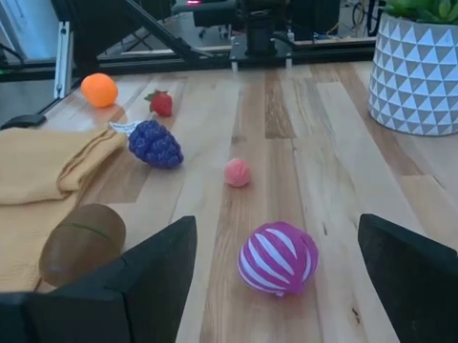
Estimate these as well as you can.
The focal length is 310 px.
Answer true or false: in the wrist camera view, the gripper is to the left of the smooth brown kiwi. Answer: false
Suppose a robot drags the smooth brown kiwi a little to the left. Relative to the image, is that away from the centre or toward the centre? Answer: away from the centre
